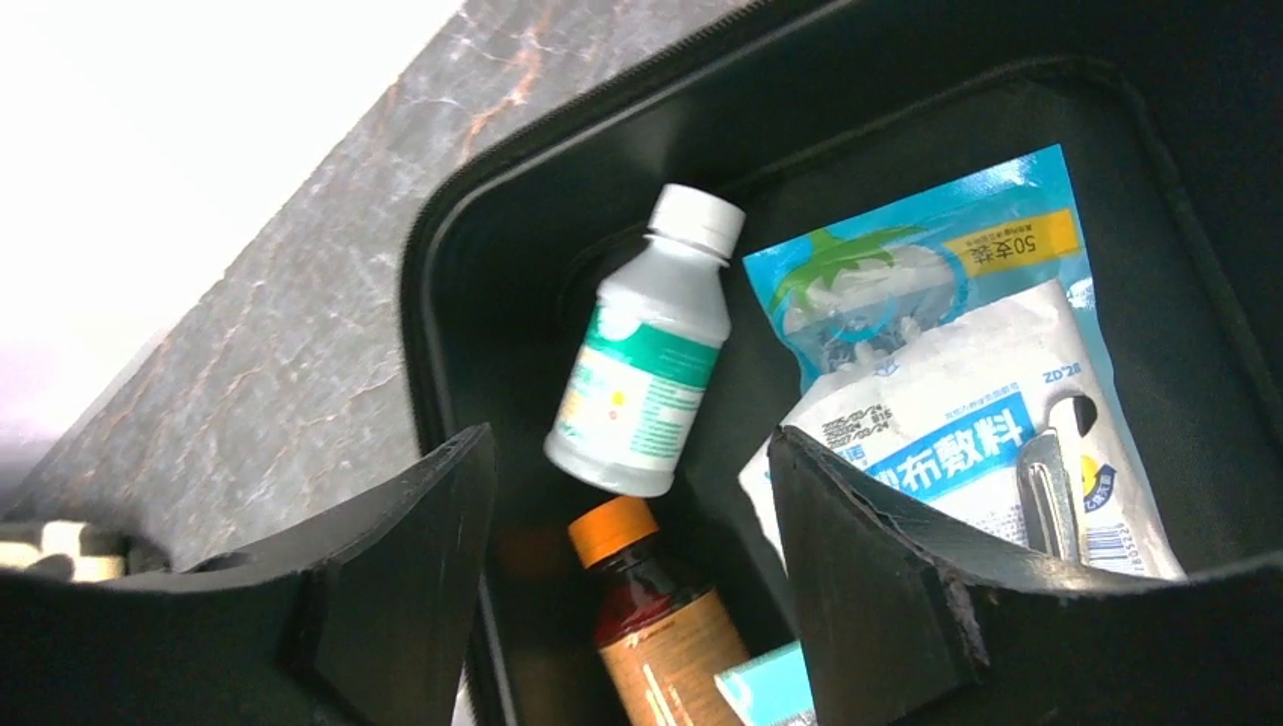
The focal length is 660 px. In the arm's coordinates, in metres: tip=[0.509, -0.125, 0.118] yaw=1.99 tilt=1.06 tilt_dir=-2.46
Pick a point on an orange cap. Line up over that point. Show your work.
Orange cap: pixel (613, 531)
Going straight down, the gripper lands at: (746, 439)
Gap right in the image ~ -0.037 m
Gap up in the image ~ -0.031 m
Image right, in the arm's axes = (cos(yaw), sin(yaw)) = (cos(1.99), sin(1.99)) = (-0.407, 0.913)
Image up, in the arm's axes = (-sin(yaw), cos(yaw)) = (-0.913, -0.407)
Move = gap right * image right + gap up * image up = -0.037 * (-0.407, 0.913) + (-0.031) * (-0.913, -0.407) = (0.043, -0.021) m
New position = tip + move = (0.509, -0.125) + (0.043, -0.021) = (0.552, -0.146) m
Distance to move = sqrt(0.043**2 + (-0.021)**2) = 0.048 m
Already lined up (within 0.02 m)? 0.048 >= 0.02, so no
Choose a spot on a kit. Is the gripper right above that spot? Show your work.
Kit: pixel (456, 289)
Going straight down, the gripper lands at: (746, 439)
Gap right in the image ~ -0.077 m
Gap up in the image ~ 0.049 m
Image right, in the arm's axes = (cos(yaw), sin(yaw)) = (cos(1.99), sin(1.99)) = (-0.407, 0.913)
Image up, in the arm's axes = (-sin(yaw), cos(yaw)) = (-0.913, -0.407)
Move = gap right * image right + gap up * image up = -0.077 * (-0.407, 0.913) + 0.049 * (-0.913, -0.407) = (-0.013, -0.090) m
New position = tip + move = (0.509, -0.125) + (-0.013, -0.090) = (0.496, -0.215) m
Distance to move = sqrt((-0.013)**2 + (-0.090)**2) = 0.091 m
Lined up (within 0.02 m)? 0.091 >= 0.02, so no
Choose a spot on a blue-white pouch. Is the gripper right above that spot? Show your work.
Blue-white pouch: pixel (938, 365)
Going straight down, the gripper lands at: (746, 439)
Gap right in the image ~ 0.064 m
Gap up in the image ~ 0.019 m
Image right, in the arm's axes = (cos(yaw), sin(yaw)) = (cos(1.99), sin(1.99)) = (-0.407, 0.913)
Image up, in the arm's axes = (-sin(yaw), cos(yaw)) = (-0.913, -0.407)
Move = gap right * image right + gap up * image up = 0.064 * (-0.407, 0.913) + 0.019 * (-0.913, -0.407) = (-0.043, 0.051) m
New position = tip + move = (0.509, -0.125) + (-0.043, 0.051) = (0.466, -0.074) m
Distance to move = sqrt((-0.043)**2 + 0.051**2) = 0.067 m
Lined up (within 0.02 m)? 0.067 >= 0.02, so no
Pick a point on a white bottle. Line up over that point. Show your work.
White bottle: pixel (642, 356)
Going straight down, the gripper lands at: (746, 439)
Gap right in the image ~ -0.020 m
Gap up in the image ~ 0.026 m
Image right, in the arm's axes = (cos(yaw), sin(yaw)) = (cos(1.99), sin(1.99)) = (-0.407, 0.913)
Image up, in the arm's axes = (-sin(yaw), cos(yaw)) = (-0.913, -0.407)
Move = gap right * image right + gap up * image up = -0.020 * (-0.407, 0.913) + 0.026 * (-0.913, -0.407) = (-0.016, -0.029) m
New position = tip + move = (0.509, -0.125) + (-0.016, -0.029) = (0.493, -0.154) m
Distance to move = sqrt((-0.016)**2 + (-0.029)**2) = 0.033 m
Already lined up (within 0.02 m)? 0.033 >= 0.02, so no
